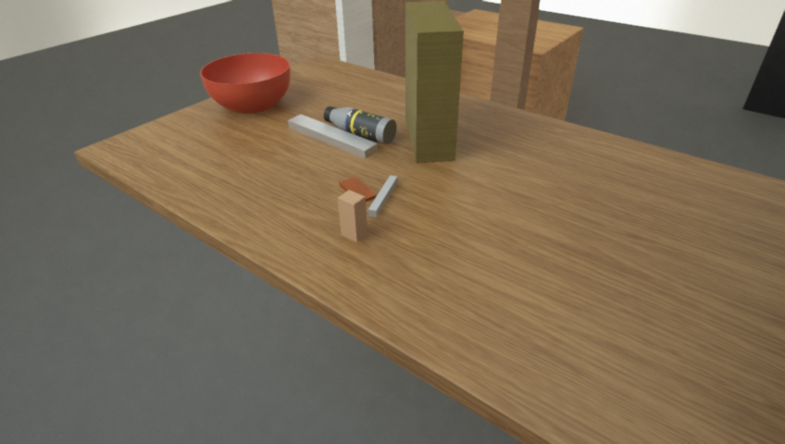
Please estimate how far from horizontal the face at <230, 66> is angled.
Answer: 83°
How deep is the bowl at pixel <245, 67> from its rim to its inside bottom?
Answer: 0.075 m
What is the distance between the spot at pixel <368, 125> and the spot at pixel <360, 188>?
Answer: 0.161 m
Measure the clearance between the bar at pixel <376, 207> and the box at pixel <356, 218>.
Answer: 0.035 m
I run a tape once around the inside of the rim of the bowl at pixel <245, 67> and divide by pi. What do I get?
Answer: 0.171 m
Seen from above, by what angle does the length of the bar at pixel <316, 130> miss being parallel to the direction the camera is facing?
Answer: 50°
